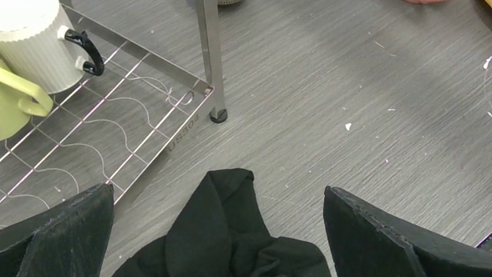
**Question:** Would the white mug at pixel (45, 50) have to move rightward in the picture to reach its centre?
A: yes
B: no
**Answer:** A

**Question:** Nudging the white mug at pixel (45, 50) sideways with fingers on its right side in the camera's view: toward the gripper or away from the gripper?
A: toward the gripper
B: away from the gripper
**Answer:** B

